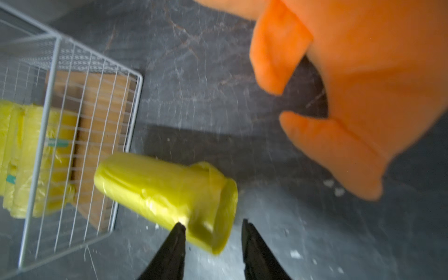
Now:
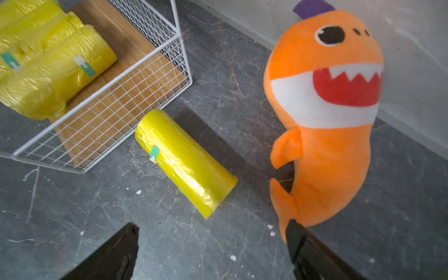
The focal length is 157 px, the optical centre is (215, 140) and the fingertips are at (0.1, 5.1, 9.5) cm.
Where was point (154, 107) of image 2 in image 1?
[124, 132]
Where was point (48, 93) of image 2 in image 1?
[44, 185]
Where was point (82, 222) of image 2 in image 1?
[131, 277]
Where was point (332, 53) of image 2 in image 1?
out of view
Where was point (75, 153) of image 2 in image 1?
[97, 221]
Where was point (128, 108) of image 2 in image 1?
[110, 149]
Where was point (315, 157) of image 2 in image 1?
[334, 18]
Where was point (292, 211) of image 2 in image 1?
[343, 145]
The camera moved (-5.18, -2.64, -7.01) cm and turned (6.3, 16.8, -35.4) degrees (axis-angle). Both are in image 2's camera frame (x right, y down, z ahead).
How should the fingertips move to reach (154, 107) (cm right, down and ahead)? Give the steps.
Same point in image 1: (124, 132)
Lens distortion: small
With the camera's turn undone = (124, 132) rotated by (-6.3, -16.8, 35.4) degrees = (77, 70)
Disparity in x = 77 - 154 = -77 px
Pixels from centre = 77 - 215 = -138 px
Depth = (focal length * move right - pixels from centre * move ahead) / disparity = (157 * (-5.18) - (-138) * (-7.01)) / (-77) = (-813.26 - 967.38) / (-77) = -1780.64 / (-77) = 23.1 cm
Right of the camera ~ -9.0 cm
Down from the camera ~ -4.5 cm
Offset = (right, down, depth) - fingertips = (-9.0, -4.5, 23.1) - (0.1, 5.1, 9.5) = (-9.1, -9.6, 13.6) cm
Between the fingers? no
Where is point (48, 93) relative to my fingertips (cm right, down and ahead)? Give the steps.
Same point in image 1: (44, 185)
Lens distortion: small
With the camera's turn undone = (44, 185) rotated by (-6.3, -16.8, 35.4) degrees = (-105, 44)
Disparity in x = -105 - 48 = -153 px
Pixels from centre = -105 - 215 = -320 px
Depth = (focal length * move right - pixels from centre * move ahead) / disparity = (157 * (-5.18) - (-320) * (-7.01)) / (-153) = (-813.26 - 2243.2) / (-153) = -3056.46 / (-153) = 20.0 cm
Right of the camera ~ -21.3 cm
Down from the camera ~ -5.6 cm
Offset = (right, down, depth) - fingertips = (-21.3, -5.6, 20.0) - (0.1, 5.1, 9.5) = (-21.4, -10.7, 10.5) cm
Between the fingers? no
